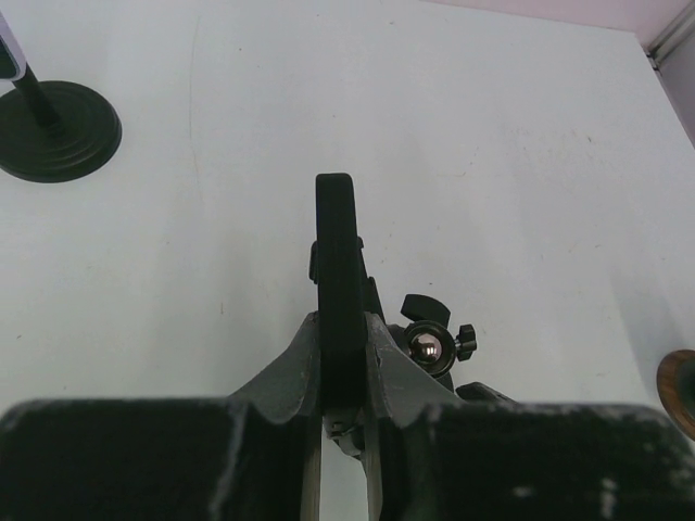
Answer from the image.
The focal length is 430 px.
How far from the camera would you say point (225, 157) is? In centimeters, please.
43.5
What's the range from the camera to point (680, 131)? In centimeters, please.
60.0
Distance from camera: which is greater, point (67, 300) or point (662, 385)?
point (662, 385)
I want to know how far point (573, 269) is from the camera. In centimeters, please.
46.1
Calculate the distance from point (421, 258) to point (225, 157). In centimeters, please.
22.6
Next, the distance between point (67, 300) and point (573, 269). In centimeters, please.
49.1
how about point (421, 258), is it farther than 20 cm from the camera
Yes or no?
yes
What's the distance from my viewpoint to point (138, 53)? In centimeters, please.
46.9
